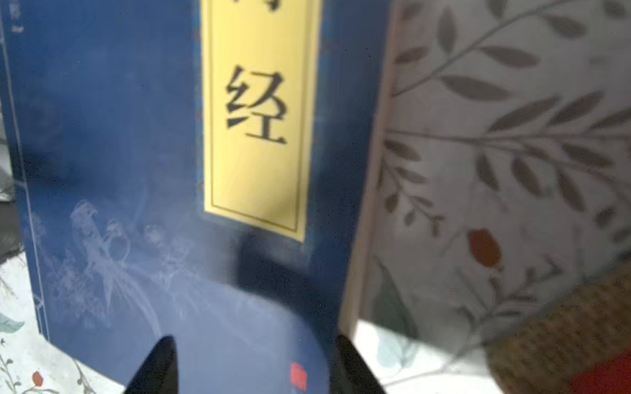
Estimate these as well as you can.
<question>Give the 3D distance separating point (572, 331) and the navy book at (111, 55). (in inches) Number only.</question>
<answer>4.9</answer>
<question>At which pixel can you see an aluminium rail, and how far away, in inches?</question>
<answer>Aluminium rail not found.</answer>
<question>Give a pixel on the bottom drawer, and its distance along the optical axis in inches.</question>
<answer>Not visible.</answer>
